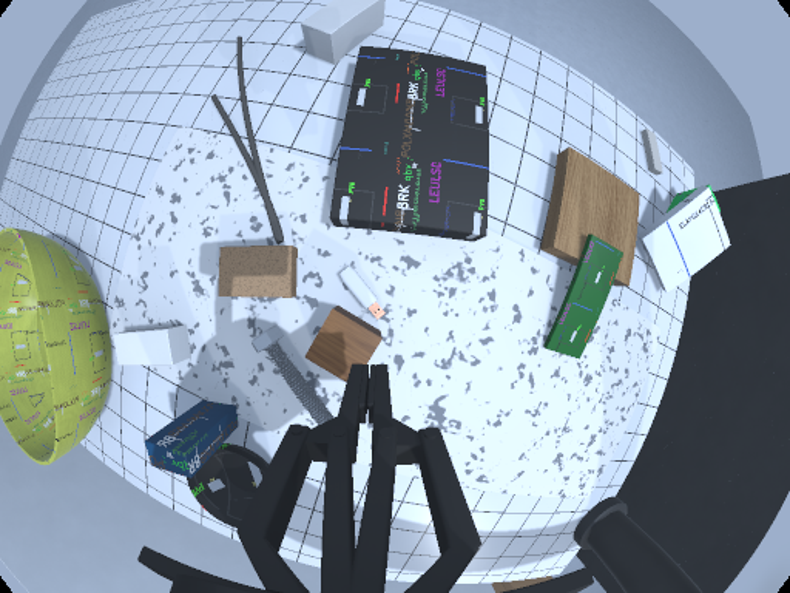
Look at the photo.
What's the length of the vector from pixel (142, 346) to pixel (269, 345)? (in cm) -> 12.4 cm
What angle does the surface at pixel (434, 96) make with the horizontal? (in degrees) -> 0°
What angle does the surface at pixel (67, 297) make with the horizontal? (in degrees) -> 84°
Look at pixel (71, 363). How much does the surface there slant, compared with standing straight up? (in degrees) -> 4°
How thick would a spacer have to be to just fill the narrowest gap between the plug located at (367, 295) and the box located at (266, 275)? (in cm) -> 3.6 cm
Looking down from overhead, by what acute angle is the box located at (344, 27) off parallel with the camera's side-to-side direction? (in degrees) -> 55°
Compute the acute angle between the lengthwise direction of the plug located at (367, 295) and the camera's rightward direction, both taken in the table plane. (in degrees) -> 51°
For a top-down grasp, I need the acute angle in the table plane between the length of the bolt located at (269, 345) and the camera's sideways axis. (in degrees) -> 57°
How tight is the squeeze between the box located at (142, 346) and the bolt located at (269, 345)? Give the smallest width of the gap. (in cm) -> 7.1 cm
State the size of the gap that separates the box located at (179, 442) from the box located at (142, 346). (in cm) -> 4.2 cm
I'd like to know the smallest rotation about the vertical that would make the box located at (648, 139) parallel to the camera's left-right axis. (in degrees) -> 86°
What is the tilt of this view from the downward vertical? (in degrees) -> 5°
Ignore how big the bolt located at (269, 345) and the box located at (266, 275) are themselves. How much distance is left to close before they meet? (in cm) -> 2.2 cm
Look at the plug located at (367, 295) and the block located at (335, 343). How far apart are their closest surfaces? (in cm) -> 0.7 cm
